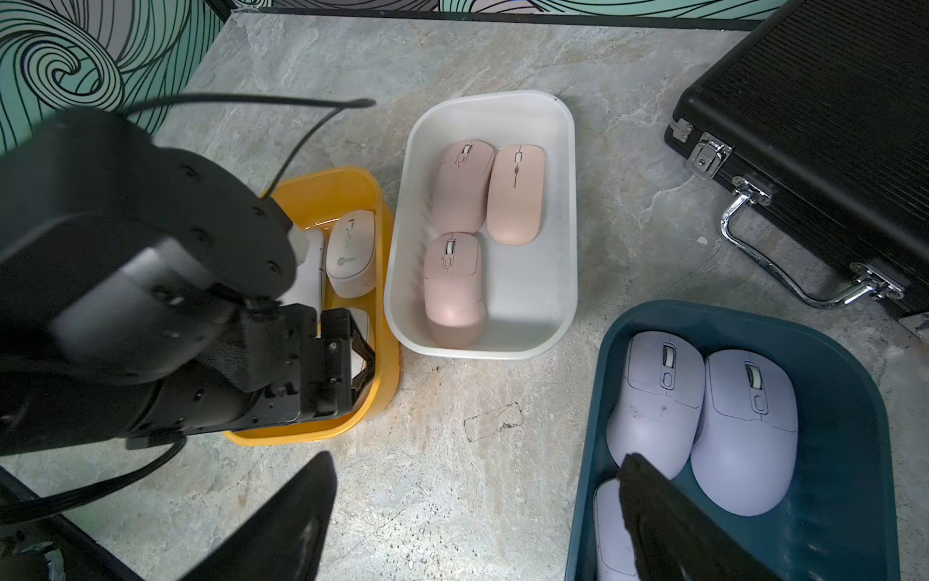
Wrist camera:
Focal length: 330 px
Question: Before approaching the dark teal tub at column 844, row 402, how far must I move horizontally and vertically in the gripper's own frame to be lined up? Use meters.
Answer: right: 0.248; down: 0.072

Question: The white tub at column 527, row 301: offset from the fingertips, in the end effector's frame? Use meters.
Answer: right: 0.056; down: 0.069; forward: 0.225

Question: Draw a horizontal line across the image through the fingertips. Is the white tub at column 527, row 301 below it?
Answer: No.

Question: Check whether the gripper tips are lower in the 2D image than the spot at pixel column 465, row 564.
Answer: No.

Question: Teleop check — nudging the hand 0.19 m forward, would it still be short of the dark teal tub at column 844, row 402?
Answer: No.

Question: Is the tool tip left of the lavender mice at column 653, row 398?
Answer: Yes.

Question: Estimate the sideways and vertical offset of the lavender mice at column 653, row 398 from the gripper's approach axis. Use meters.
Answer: right: 0.137; down: 0.090

